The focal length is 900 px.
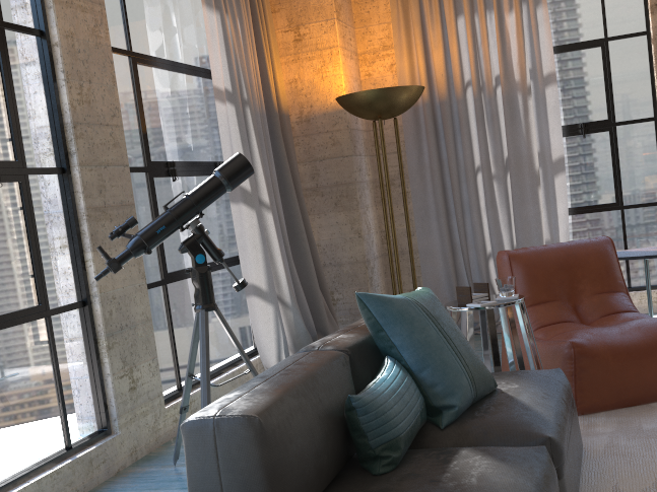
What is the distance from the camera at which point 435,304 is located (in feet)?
10.5

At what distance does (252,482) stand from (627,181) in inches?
211

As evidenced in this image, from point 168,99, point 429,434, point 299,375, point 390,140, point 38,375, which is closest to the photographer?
point 299,375

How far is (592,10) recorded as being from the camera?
6.71 m

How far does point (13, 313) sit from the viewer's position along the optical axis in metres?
3.75

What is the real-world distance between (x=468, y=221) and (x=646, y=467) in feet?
12.2

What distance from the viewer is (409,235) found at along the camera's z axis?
6283 millimetres

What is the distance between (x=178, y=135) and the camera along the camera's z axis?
538 cm

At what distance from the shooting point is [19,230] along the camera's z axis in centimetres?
386

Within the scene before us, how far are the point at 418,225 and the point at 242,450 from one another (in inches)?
198

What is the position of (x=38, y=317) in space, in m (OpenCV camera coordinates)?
(-1.25, 0.31, 3.89)

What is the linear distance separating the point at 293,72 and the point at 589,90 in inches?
87.3

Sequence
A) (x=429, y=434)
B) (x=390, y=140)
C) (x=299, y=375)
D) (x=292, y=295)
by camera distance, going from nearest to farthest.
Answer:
(x=299, y=375) < (x=429, y=434) < (x=292, y=295) < (x=390, y=140)

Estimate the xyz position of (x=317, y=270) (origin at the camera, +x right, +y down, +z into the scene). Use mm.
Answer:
(-79, 175, 6423)

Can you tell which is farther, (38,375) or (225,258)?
(225,258)

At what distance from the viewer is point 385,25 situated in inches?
280

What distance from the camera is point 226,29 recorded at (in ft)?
18.5

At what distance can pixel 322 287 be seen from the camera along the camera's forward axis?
21.1 ft

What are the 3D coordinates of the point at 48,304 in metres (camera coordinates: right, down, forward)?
(-1.23, 0.26, 3.97)

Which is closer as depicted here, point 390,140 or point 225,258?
point 225,258

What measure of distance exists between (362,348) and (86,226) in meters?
1.82

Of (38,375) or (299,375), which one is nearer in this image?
(299,375)

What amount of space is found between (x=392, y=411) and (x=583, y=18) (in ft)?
16.5
